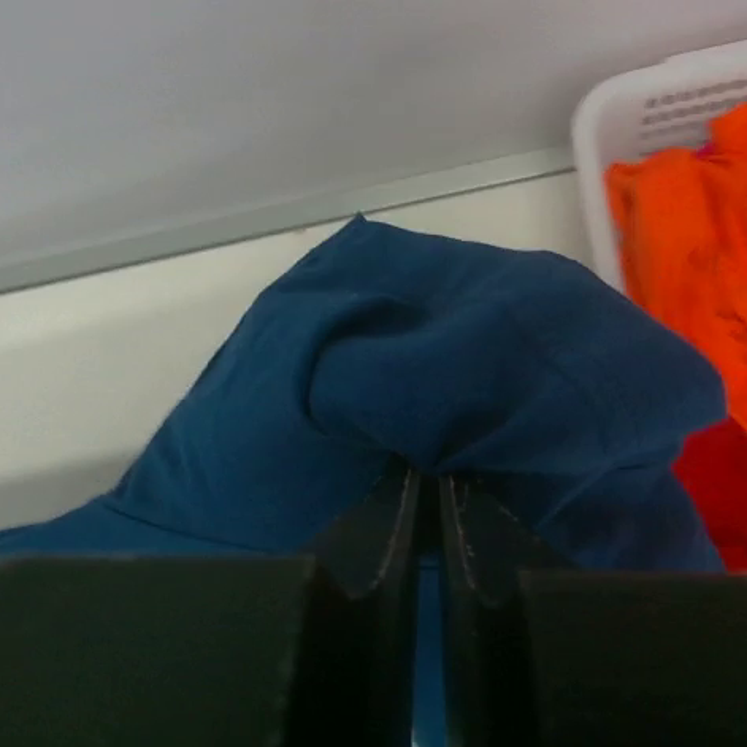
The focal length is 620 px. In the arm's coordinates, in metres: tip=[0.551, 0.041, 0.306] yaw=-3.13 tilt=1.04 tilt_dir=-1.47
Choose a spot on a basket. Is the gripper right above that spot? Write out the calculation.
Basket: at (746, 78)
Going straight down, the gripper lands at: (493, 475)
Offset right in the image ≈ 0.160 m
Offset up in the image ≈ 0.234 m
Image right, in the arm's axes = (cos(yaw), sin(yaw)) = (cos(-3.13), sin(-3.13)) = (-1.000, -0.012)
Image up, in the arm's axes = (-sin(yaw), cos(yaw)) = (0.012, -1.000)
Move = offset right × image right + offset up × image up = 0.160 × (-1.000, -0.012) + 0.234 × (0.012, -1.000) = (-0.157, -0.236) m
Target = tip + move = (0.551, 0.041) + (-0.157, -0.236) = (0.394, -0.195) m
Distance to move = √((-0.157)² + (-0.236)²) = 0.283 m
Lined up (within 0.02 m)? 0.283 ≥ 0.02, so no
